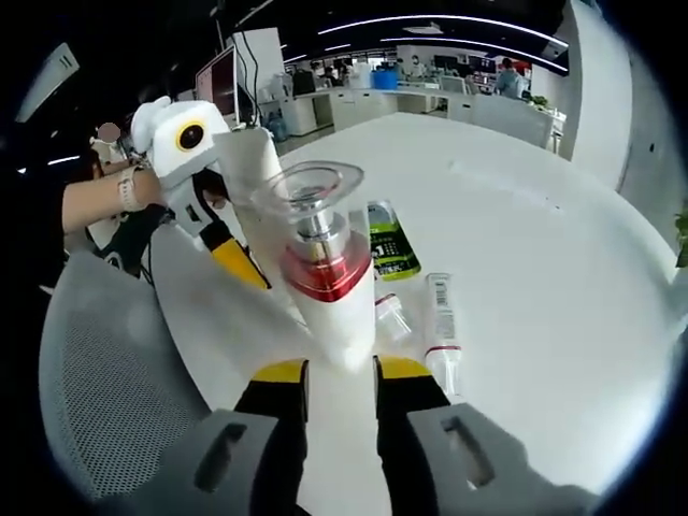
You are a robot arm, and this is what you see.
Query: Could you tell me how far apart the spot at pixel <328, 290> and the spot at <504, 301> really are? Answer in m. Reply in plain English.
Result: The distance is about 0.216 m.
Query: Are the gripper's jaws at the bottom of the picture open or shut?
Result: The jaws are open, with a gap between the two yellow tips.
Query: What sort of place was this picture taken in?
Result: It looks like an open-plan office, with desks and people in the background.
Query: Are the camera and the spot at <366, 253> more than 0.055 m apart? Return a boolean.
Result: true
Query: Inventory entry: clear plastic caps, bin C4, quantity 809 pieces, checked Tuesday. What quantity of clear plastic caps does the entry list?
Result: 809 pieces
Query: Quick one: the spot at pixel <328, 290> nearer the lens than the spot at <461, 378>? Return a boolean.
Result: true
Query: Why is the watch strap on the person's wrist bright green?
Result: The strap isn't bright green; it is a pale, whitish colour.
